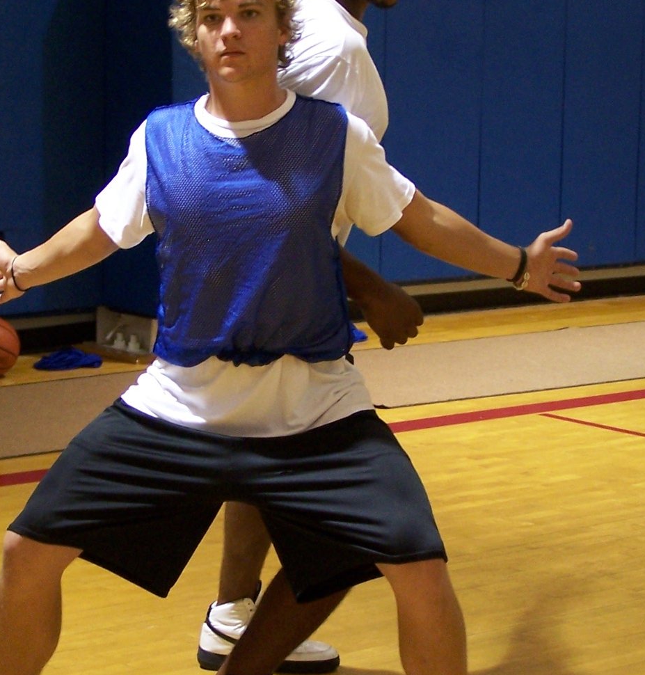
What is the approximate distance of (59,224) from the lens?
7.91 metres

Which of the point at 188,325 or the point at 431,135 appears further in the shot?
the point at 431,135

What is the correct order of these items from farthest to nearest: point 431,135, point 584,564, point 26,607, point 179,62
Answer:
point 431,135 → point 179,62 → point 584,564 → point 26,607

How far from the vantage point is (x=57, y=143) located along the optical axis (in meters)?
7.88

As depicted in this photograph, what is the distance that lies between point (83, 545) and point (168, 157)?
718 millimetres

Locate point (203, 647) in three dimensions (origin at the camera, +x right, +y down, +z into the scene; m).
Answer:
(-0.27, 0.71, 3.86)

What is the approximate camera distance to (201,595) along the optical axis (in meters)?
4.44

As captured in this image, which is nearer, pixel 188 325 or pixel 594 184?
pixel 188 325

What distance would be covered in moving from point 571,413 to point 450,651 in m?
3.94

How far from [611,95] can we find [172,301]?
23.3 feet

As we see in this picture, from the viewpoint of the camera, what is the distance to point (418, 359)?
7.89 metres

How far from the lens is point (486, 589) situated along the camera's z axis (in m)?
4.54

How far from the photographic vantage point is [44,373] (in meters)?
7.48

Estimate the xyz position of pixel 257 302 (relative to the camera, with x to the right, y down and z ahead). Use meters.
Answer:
(-0.12, -0.06, 3.00)

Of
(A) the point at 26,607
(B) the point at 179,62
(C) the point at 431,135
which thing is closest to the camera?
(A) the point at 26,607

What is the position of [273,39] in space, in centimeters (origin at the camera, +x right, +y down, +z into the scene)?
(-9, -54, 304)

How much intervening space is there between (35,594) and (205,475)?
1.22 ft

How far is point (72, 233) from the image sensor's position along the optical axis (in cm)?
316

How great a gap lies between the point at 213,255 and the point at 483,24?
255 inches

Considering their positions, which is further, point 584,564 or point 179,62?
point 179,62

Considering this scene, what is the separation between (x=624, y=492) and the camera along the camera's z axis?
220 inches

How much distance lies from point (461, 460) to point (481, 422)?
2.07ft

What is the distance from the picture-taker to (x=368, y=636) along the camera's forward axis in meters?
4.18
